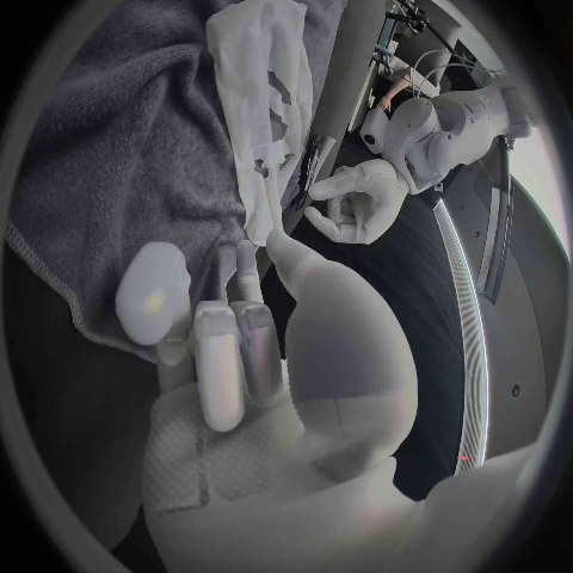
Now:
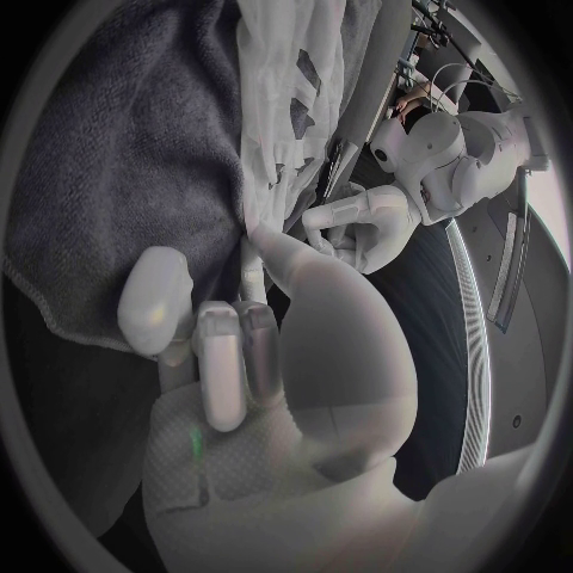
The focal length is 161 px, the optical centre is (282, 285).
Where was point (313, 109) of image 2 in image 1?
[285, 116]
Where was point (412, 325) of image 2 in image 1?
[406, 307]
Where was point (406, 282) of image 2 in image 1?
[397, 266]
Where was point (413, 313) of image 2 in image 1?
[406, 295]
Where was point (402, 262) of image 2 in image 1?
[393, 246]
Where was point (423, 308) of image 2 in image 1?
[416, 290]
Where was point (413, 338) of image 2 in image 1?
[408, 320]
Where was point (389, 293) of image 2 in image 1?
[381, 277]
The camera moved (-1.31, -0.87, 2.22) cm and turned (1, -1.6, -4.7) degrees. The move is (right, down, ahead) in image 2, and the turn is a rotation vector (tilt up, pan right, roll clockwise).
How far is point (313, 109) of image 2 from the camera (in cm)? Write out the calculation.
In image 1: (285, 116)
Lens distortion: too large to triangulate
Depth ≈ 10.9 cm
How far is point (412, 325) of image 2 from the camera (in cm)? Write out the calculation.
In image 1: (406, 307)
Lens distortion: too large to triangulate
Depth ≈ 90.0 cm
